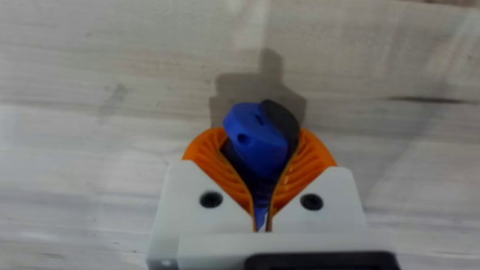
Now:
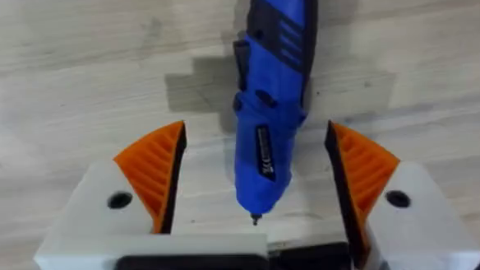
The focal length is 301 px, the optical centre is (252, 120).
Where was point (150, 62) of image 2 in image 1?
[111, 120]
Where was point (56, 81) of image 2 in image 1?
[3, 115]
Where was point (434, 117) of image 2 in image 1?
[386, 219]
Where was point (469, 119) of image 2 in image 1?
[417, 227]
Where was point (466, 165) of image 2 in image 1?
[404, 258]
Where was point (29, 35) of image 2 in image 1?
out of view
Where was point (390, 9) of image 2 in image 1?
[368, 129]
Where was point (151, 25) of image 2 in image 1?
[117, 89]
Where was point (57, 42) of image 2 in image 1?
[8, 81]
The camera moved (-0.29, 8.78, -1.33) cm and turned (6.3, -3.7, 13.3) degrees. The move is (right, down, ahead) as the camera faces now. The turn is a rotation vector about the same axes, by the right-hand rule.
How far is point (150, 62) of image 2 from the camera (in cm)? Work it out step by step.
In image 1: (111, 120)
Lens distortion: small
Without the rotation = (111, 120) rotated by (-6.3, 3.7, -13.3) degrees = (140, 182)
Parallax in y = 182 - 62 = 120 px
Pixels from centre = 182 - 120 = 62 px
Depth = (focal length * move down - pixels from centre * move ahead) / parallax = (301 * 8.78 - 62 * (-1.33)) / 120 = (2642.78 - (-82.46)) / 120 = 2725.24 / 120 = 22.7 cm
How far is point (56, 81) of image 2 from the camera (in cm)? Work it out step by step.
In image 1: (3, 115)
Lens distortion: small
Without the rotation = (3, 115) rotated by (-6.3, 3.7, -13.3) degrees = (40, 201)
Parallax in y = 201 - 81 = 120 px
Pixels from centre = 201 - 120 = 81 px
Depth = (focal length * move down - pixels from centre * move ahead) / parallax = (301 * 8.78 - 81 * (-1.33)) / 120 = (2642.78 - (-107.73)) / 120 = 2750.51 / 120 = 22.9 cm
